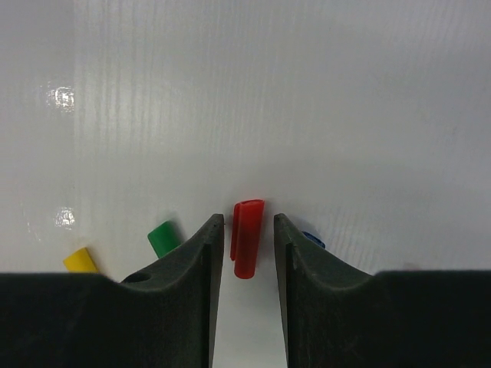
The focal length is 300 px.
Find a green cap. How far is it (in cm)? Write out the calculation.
Pixel: (163, 238)
Edge pixels: (152, 246), (176, 232)
Span in the image = √((176 − 152)² + (246 − 232)²) = 28 px
Actual span ≈ 1.4 cm
Depth = focal length × actual span / span in the image = 300 × 1.4 / 28 = 15.0 cm
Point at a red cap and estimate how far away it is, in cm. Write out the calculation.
Pixel: (247, 238)
Edge pixels: (232, 237), (259, 240)
Span in the image = √((259 − 232)² + (240 − 237)²) = 27 px
Actual span ≈ 1.4 cm
Depth = focal length × actual span / span in the image = 300 × 1.4 / 27 = 15.6 cm
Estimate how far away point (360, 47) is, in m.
0.132
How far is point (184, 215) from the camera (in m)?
0.157
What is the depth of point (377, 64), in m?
0.134
